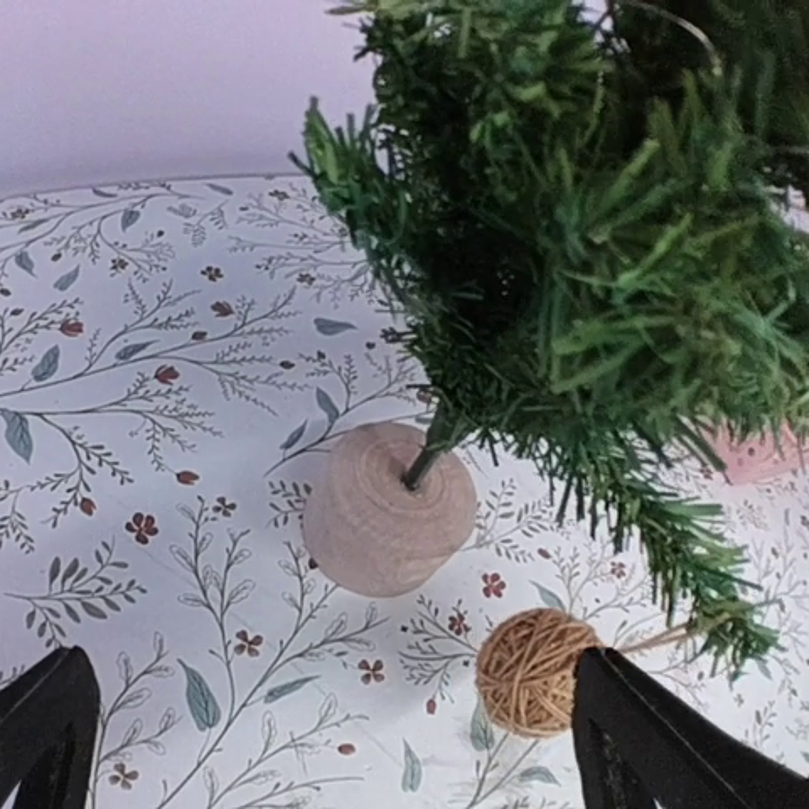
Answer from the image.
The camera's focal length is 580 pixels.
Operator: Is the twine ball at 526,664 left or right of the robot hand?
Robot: Right
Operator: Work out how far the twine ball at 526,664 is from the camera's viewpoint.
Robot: Approximately 0.192 m
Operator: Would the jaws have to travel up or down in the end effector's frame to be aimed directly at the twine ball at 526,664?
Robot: Down
